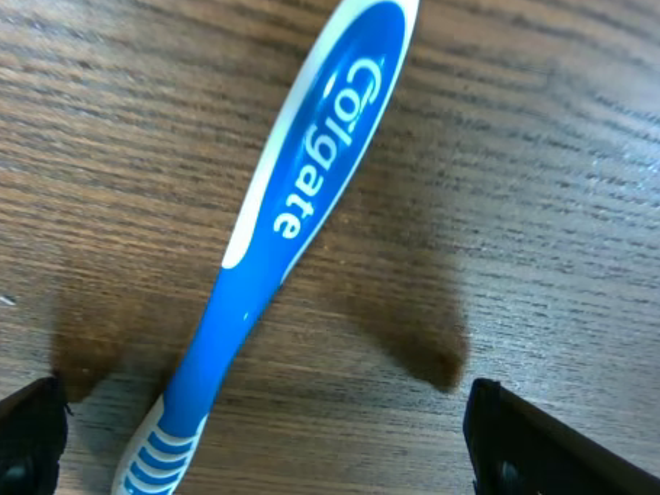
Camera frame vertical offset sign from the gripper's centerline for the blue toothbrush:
Up
